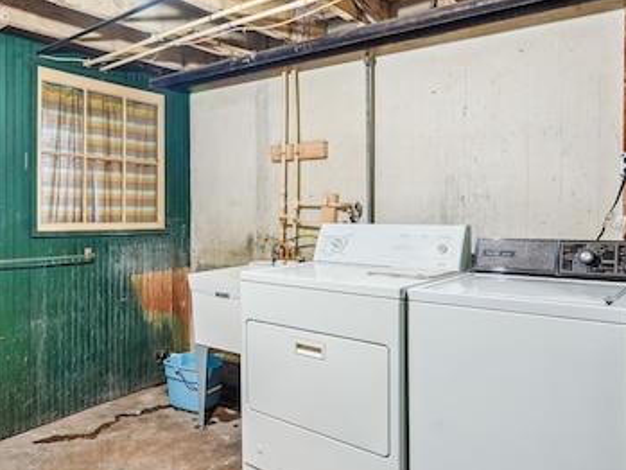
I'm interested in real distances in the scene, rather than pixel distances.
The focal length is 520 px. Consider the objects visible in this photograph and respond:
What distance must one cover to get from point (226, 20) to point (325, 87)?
2.42 ft

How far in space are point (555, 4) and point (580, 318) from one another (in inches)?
57.2

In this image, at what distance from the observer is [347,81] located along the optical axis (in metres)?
3.09

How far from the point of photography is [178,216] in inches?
150

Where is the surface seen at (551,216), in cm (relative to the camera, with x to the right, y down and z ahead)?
(108, -9, 253)

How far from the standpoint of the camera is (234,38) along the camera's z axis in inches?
132

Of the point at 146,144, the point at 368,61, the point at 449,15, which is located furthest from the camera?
the point at 146,144

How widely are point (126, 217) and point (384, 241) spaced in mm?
1819

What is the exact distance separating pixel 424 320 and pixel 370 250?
2.75 feet

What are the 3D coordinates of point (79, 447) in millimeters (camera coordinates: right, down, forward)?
(-1279, 1156, 2734)

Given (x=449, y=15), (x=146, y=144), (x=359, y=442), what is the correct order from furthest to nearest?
(x=146, y=144)
(x=449, y=15)
(x=359, y=442)

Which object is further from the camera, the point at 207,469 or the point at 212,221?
the point at 212,221

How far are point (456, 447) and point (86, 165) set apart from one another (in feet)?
8.59

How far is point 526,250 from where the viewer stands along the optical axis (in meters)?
2.34

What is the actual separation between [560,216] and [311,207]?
1358mm

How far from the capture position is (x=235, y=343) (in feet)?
9.33

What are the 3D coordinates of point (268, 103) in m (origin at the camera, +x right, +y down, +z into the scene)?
(-0.32, -0.88, 3.43)

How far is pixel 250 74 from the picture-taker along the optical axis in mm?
3480

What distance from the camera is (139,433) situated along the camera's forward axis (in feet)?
9.65

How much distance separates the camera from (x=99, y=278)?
3292 millimetres

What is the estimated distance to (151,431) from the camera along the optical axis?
9.74 feet

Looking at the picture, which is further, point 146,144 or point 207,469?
point 146,144
